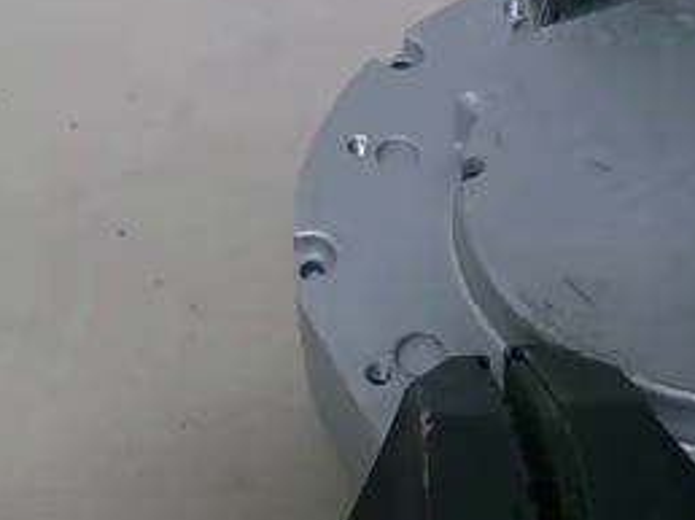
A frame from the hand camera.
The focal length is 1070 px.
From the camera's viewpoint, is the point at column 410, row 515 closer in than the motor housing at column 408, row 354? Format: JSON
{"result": true}
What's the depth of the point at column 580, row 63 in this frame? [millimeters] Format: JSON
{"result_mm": 125}
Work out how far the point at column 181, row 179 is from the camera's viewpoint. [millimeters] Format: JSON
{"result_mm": 154}
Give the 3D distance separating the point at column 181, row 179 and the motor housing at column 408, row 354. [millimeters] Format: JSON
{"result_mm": 57}
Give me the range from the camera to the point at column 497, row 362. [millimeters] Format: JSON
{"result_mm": 109}
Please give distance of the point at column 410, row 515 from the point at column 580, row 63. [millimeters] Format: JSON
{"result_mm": 73}
